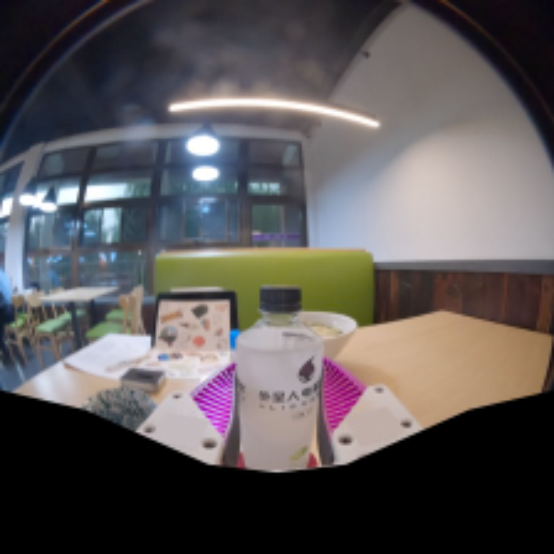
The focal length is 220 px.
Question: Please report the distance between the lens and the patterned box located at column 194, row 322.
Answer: 541 mm.

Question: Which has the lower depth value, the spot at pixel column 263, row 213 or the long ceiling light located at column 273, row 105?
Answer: Pretty sure it's the long ceiling light located at column 273, row 105.

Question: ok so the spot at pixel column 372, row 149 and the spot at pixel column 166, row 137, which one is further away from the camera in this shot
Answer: The spot at pixel column 166, row 137 is more distant.

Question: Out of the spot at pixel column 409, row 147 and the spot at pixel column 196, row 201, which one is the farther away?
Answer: It's the spot at pixel column 196, row 201.

